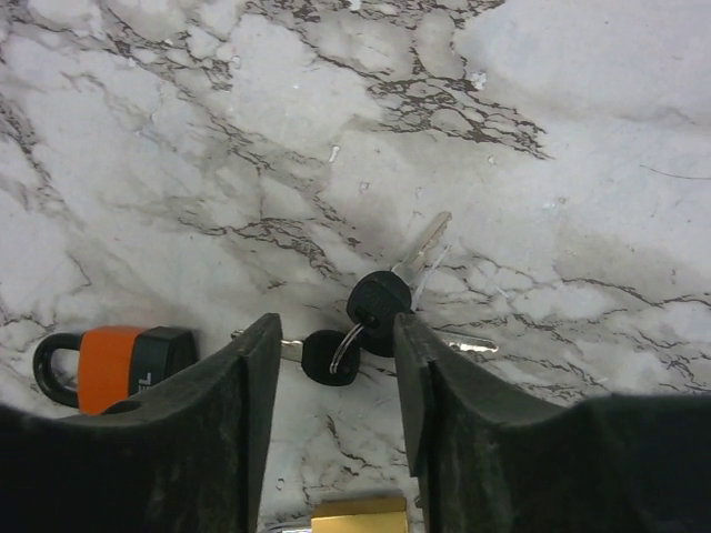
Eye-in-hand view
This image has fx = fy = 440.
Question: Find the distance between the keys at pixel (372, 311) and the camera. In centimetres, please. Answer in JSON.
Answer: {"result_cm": 16.4}

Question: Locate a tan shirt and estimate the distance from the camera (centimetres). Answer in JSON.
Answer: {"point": null, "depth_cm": null}

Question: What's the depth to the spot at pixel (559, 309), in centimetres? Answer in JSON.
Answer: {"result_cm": 16.6}

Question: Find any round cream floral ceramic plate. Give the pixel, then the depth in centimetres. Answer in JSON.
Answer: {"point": null, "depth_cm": null}

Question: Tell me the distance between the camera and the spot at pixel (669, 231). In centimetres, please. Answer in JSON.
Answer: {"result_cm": 15.8}

